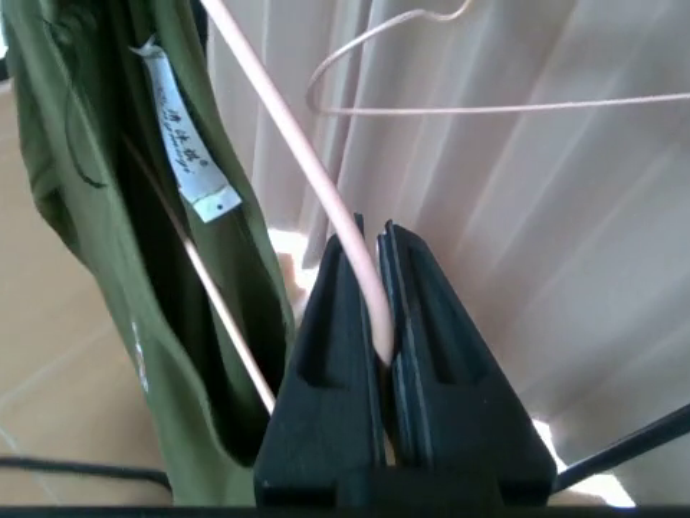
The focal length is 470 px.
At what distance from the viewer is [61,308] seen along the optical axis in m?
1.18

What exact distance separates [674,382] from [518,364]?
301mm

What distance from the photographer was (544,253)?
0.85 meters

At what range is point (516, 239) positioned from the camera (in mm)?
868

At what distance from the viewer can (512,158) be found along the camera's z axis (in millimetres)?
772

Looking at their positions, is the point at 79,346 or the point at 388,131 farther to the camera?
the point at 79,346

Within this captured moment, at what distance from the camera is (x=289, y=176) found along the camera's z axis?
1.10m

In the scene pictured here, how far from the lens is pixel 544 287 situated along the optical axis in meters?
0.90

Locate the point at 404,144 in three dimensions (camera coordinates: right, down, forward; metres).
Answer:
(0.109, -0.211, 0.868)

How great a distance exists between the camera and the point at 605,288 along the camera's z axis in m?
0.83

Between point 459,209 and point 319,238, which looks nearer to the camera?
point 459,209

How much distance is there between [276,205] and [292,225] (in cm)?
6.6

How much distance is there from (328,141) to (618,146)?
53.2 cm

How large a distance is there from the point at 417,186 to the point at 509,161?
0.620 ft

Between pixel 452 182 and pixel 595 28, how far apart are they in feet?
1.07

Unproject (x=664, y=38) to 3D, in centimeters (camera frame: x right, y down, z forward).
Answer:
(38.2, -26.4, 56.0)

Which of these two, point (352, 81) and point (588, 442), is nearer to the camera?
point (352, 81)

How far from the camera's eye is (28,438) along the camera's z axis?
39.31 inches

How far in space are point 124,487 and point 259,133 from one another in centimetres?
82.1

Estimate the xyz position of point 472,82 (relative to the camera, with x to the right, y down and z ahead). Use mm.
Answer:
(194, -270, 719)

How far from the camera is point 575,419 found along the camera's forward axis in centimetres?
110.0
